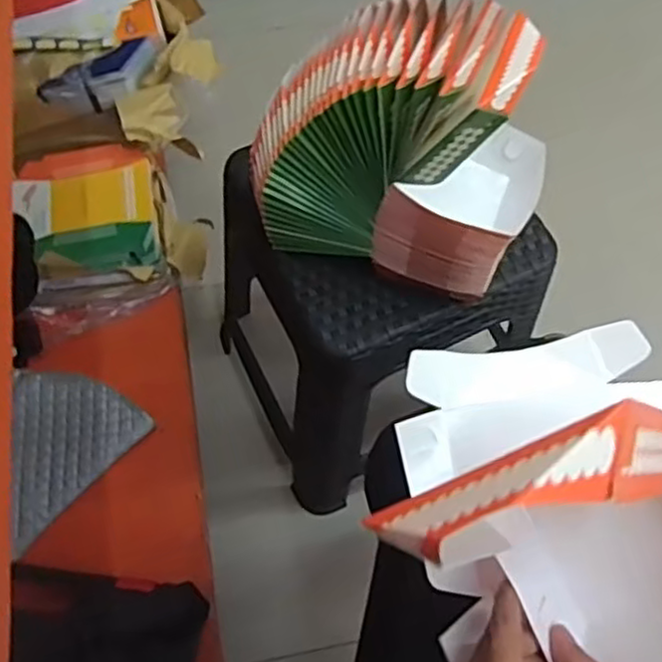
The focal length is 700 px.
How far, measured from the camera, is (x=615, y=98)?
70.10 inches

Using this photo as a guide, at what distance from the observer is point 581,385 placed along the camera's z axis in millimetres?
435

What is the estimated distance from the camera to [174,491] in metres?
0.874

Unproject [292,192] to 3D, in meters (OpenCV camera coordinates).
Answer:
(-0.034, -0.121, 0.616)

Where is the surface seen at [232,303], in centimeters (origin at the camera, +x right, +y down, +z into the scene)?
(-14.4, -4.1, 102.7)

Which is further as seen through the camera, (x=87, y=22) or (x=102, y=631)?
(x=87, y=22)

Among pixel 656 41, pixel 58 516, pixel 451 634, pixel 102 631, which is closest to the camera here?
pixel 451 634

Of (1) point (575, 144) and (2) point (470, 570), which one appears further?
(1) point (575, 144)

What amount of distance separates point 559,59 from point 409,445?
163.8cm

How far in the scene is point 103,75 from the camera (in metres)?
0.935

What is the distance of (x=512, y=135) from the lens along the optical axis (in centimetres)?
61.1

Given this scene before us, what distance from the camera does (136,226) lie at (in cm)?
91.5

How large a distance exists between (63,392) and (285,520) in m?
0.374

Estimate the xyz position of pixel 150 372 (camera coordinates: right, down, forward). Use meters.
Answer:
(-0.242, 0.056, 0.945)

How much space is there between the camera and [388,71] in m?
0.476

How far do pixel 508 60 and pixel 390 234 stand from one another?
176mm

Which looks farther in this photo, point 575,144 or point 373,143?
point 575,144

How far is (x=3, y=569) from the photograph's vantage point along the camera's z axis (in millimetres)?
237

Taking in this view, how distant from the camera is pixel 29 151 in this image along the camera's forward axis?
3.153 ft

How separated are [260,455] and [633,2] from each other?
1413mm

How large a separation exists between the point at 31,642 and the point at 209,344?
51.0cm

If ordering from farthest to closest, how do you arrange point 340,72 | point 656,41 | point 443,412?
1. point 656,41
2. point 340,72
3. point 443,412

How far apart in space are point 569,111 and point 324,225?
1.422 metres
